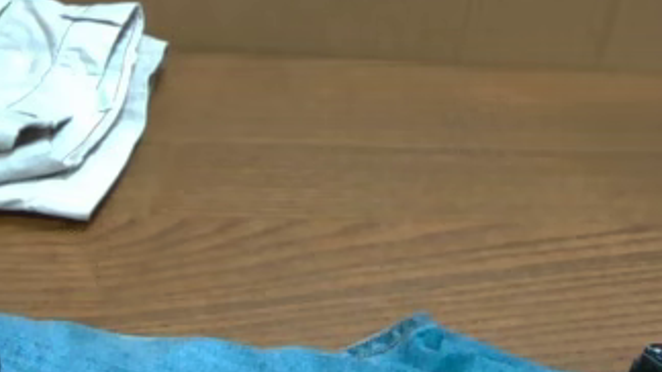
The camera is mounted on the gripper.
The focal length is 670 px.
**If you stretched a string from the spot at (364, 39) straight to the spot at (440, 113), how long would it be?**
~12.1 cm

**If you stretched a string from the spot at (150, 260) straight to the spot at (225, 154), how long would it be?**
~11.7 cm

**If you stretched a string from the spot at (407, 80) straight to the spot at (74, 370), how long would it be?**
~39.1 cm

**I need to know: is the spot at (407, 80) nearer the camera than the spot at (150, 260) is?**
nope

